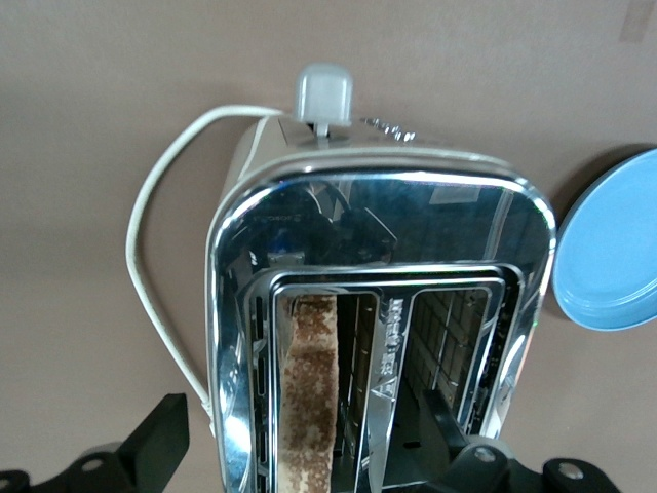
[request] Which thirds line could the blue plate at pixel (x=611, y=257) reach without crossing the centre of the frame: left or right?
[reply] Right
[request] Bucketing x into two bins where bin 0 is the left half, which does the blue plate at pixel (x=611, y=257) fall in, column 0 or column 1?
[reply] Column 1
